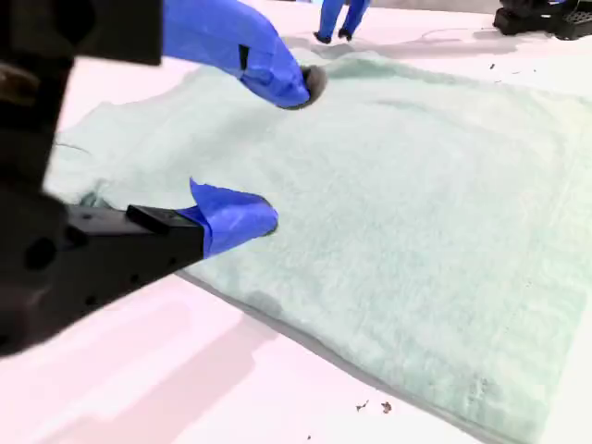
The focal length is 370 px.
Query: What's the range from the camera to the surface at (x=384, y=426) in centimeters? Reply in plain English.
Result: I'd estimate 18.5cm.
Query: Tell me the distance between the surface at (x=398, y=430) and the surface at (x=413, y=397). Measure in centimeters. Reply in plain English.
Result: Somewhere around 1.9cm.
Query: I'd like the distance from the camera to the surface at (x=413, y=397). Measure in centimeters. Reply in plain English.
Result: The camera is 19.3cm from the surface at (x=413, y=397).
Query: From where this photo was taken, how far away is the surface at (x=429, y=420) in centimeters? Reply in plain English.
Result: 18.5cm.
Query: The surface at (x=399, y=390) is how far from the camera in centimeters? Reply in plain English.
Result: That's 19.6cm.
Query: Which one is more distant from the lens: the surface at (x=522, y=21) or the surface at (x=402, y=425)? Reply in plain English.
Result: Probably the surface at (x=522, y=21).
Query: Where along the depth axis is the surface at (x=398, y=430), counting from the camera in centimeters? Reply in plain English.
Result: Roughly 18.3cm from the viewpoint.
